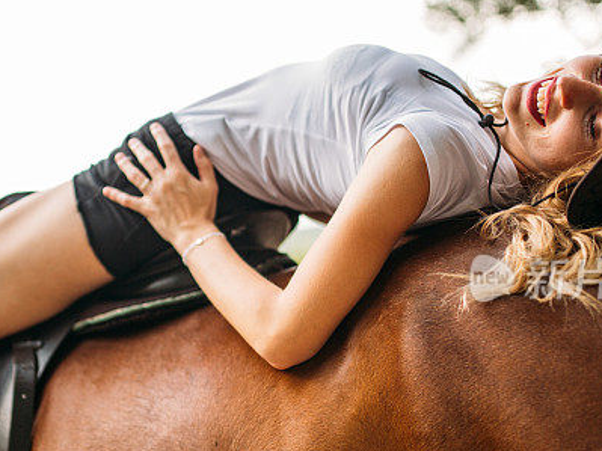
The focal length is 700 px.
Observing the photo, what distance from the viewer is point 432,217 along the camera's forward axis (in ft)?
4.61

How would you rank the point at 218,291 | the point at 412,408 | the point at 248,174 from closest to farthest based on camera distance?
the point at 412,408, the point at 218,291, the point at 248,174

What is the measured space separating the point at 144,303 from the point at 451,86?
809 millimetres

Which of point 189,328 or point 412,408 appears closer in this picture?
point 412,408

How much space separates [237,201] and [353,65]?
43 cm

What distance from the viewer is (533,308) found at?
1.18m

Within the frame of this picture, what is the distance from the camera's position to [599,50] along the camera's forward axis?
169cm

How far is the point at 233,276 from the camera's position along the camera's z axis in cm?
140

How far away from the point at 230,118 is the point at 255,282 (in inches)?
17.4

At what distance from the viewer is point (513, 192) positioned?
4.79 ft

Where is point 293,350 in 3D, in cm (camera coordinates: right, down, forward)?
(-2, 23, 127)

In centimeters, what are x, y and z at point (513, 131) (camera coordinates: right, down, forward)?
(43, -19, 152)

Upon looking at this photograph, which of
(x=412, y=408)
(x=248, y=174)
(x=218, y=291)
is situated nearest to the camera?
(x=412, y=408)

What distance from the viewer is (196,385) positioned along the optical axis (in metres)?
1.39

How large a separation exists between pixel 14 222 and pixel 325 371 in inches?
34.3

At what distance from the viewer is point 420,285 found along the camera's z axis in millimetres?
1272

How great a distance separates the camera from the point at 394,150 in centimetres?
128

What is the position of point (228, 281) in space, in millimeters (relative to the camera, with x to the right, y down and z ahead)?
(-147, 113, 1392)

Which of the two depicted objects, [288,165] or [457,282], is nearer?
[457,282]

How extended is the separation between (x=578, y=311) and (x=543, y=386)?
0.13 m

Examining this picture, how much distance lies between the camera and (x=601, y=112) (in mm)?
1421

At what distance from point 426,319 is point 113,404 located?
2.32 ft

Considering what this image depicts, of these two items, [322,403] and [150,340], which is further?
[150,340]
